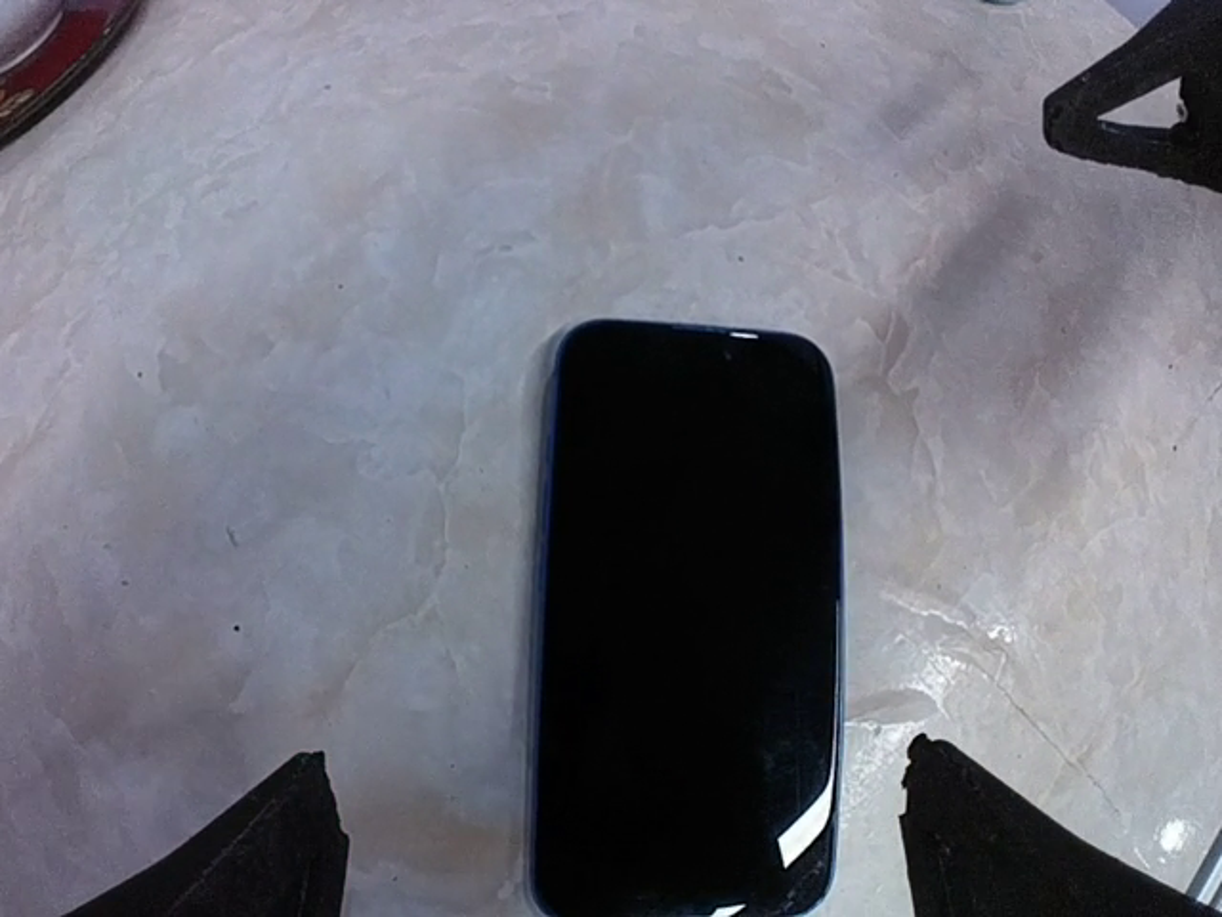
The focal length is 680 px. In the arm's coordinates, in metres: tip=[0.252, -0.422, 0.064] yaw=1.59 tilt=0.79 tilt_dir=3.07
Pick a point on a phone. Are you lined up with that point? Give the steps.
Phone: at (690, 705)
Spot straight below the gripper: (601, 760)
Error right in the image ≈ 0.020 m
Error up in the image ≈ 0.012 m
Image right, in the arm's axes = (cos(yaw), sin(yaw)) = (cos(1.59), sin(1.59)) = (-0.019, 1.000)
Image up, in the arm's axes = (-sin(yaw), cos(yaw)) = (-1.000, -0.019)
Move = error right · image right + error up · image up = 0.020 · (-0.019, 1.000) + 0.012 · (-1.000, -0.019) = (-0.012, 0.020) m
New position = tip + move = (0.252, -0.422) + (-0.012, 0.020) = (0.240, -0.402) m
Length of the move = √((-0.012)² + 0.020²) = 0.023 m
Lined up (within 0.02 m)? 0.023 ≥ 0.02, so no
